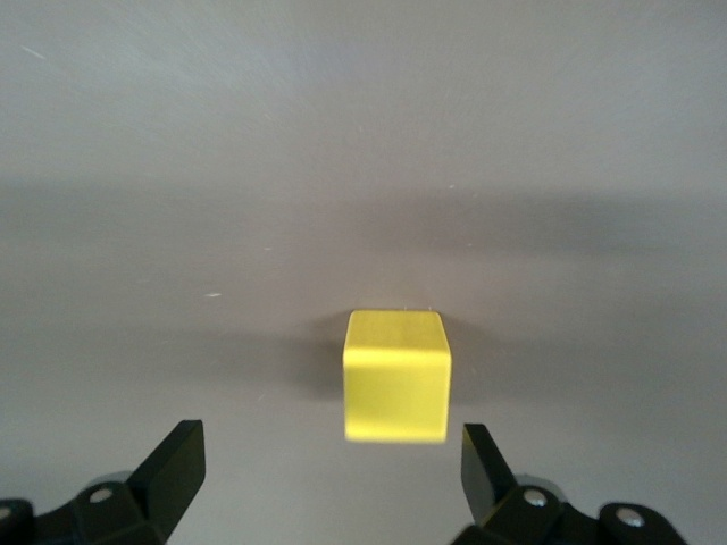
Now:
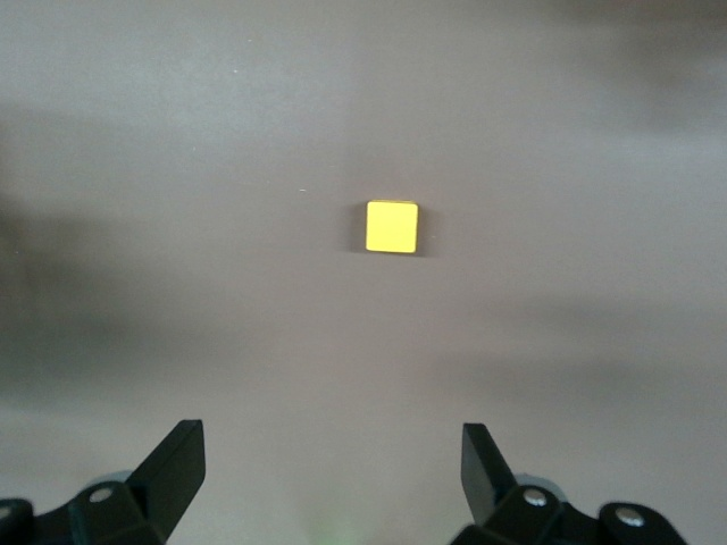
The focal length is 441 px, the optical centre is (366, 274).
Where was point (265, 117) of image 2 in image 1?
[114, 154]
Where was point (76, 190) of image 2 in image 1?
out of view
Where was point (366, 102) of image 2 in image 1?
[329, 117]
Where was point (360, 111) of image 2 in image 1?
[317, 137]
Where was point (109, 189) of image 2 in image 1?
out of view
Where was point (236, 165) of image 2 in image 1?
[72, 251]
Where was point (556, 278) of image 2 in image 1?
[699, 438]
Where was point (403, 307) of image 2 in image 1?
[417, 488]
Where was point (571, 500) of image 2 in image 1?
on the gripper
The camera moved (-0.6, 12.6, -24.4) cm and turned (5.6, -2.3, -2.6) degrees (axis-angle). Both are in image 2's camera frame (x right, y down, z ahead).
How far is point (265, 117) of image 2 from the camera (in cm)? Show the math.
Same point in image 1: (114, 154)
Lens distortion: small
With the camera's turn undone = (114, 154) rotated by (-5.6, 2.3, 2.6) degrees = (147, 191)
Parallax in x = 147 - 265 = -118 px
Pixels from centre = 147 - 366 = -219 px
Depth = (focal length * move right - pixels from centre * move ahead) / parallax = (441 * (-0.6) - (-219) * (-24.4)) / (-118) = (-264.6 - 5343.6) / (-118) = -5608.2 / (-118) = 47.5 cm
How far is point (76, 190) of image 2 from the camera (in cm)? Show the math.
Same point in image 1: out of view, so can't triangulate
Estimated depth ~ 51.2 cm
